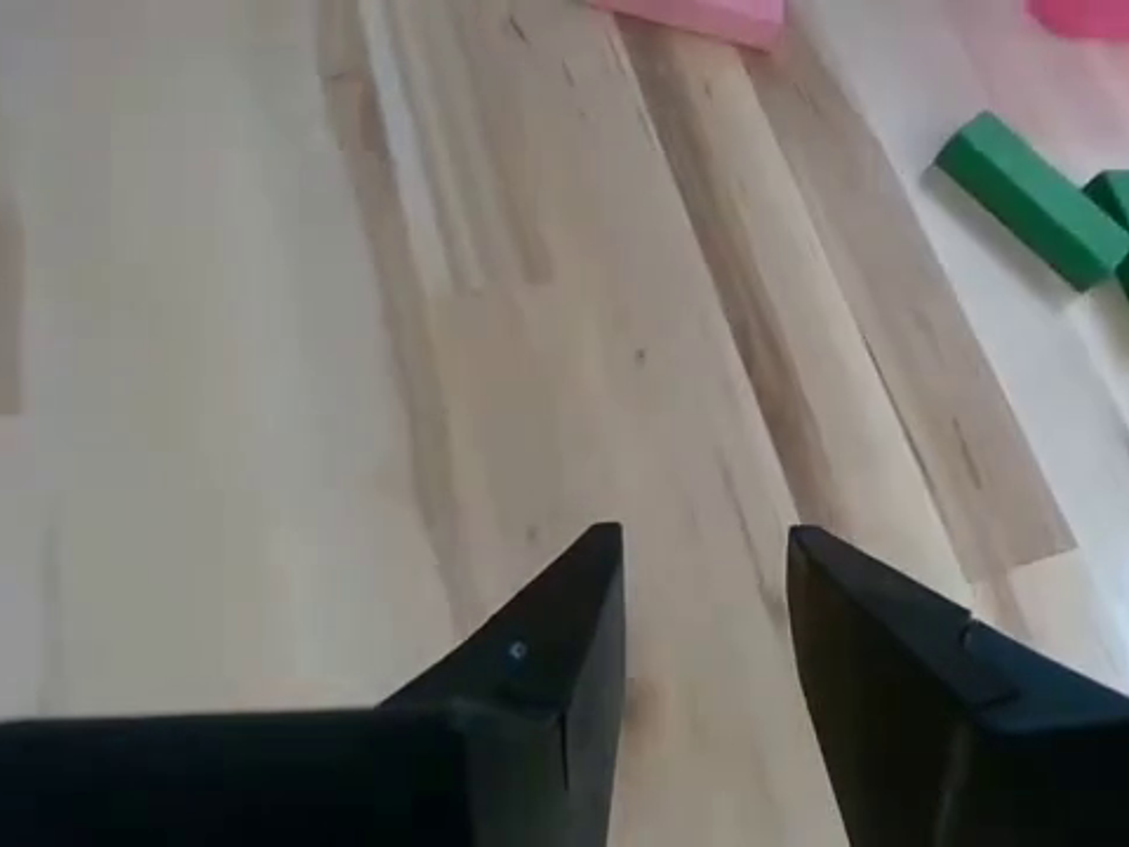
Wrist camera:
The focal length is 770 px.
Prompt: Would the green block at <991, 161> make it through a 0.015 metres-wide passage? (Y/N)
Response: N.

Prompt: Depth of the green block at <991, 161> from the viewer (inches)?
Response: 10.8 inches.

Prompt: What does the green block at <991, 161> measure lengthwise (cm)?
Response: 7.4 centimetres.

